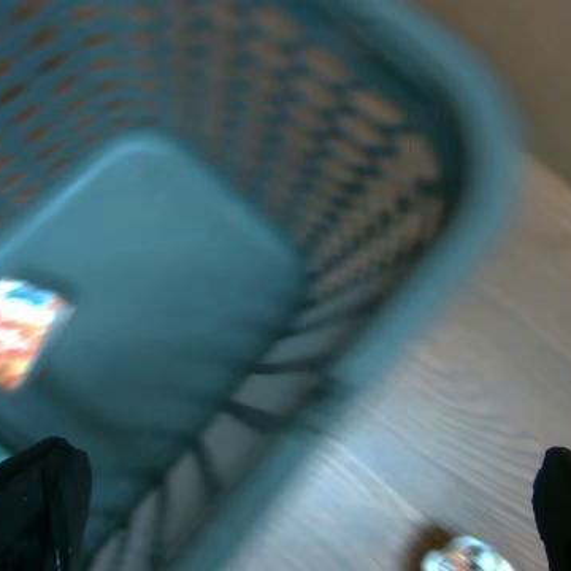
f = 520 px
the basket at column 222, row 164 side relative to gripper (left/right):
left
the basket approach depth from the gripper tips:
36 cm
